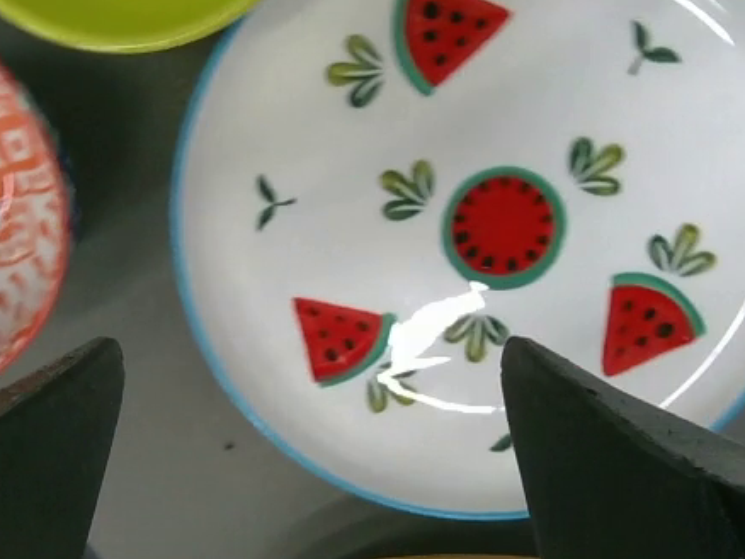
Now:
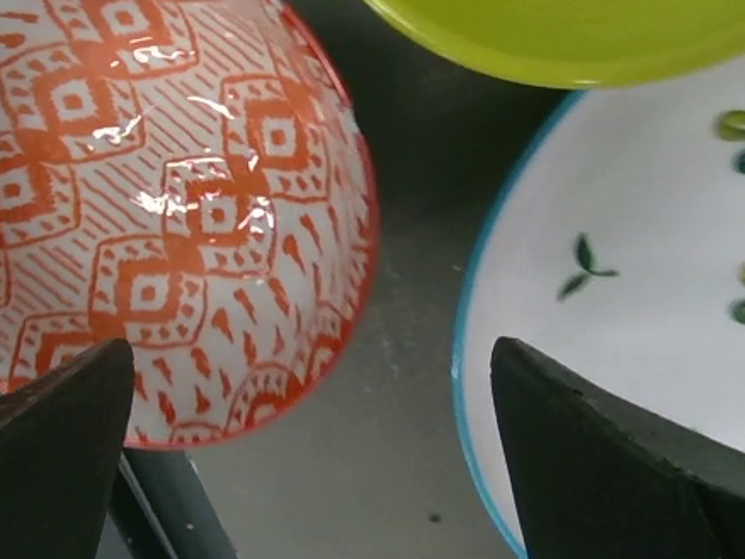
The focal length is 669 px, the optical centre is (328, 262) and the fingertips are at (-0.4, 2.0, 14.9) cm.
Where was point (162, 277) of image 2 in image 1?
out of view
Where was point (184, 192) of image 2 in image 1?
out of view
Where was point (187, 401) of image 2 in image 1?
out of view
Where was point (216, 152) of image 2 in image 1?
out of view
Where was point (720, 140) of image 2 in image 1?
[333, 86]
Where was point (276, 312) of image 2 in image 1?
[40, 281]
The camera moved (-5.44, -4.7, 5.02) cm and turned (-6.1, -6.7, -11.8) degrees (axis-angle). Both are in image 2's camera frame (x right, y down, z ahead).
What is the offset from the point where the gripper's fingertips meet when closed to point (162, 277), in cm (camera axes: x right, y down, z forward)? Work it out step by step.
Match in image 1: out of view, so can't triangulate
Depth ≈ 18.6 cm
Right of the camera = (x - centre x) × depth / focal length = (162 - 328) × 18.6 / 669 = -4.6 cm
Down from the camera = (y - centre y) × depth / focal length = (277 - 262) × 18.6 / 669 = 0.4 cm
Offset = (right, down, depth) - fingertips = (-4.6, 0.4, 18.6) - (-0.4, 2.0, 14.9) = (-4.2, -1.6, 3.7) cm
Would closing now pinch that exact spot? no
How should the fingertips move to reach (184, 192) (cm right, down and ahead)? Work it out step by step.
Match in image 1: out of view, so can't triangulate
Depth ≈ 18.6 cm
Right of the camera = (x - centre x) × depth / focal length = (184 - 328) × 18.6 / 669 = -4.0 cm
Down from the camera = (y - centre y) × depth / focal length = (192 - 262) × 18.6 / 669 = -1.9 cm
Offset = (right, down, depth) - fingertips = (-4.0, -1.9, 18.6) - (-0.4, 2.0, 14.9) = (-3.6, -3.9, 3.7) cm
Would closing now pinch that exact spot? no
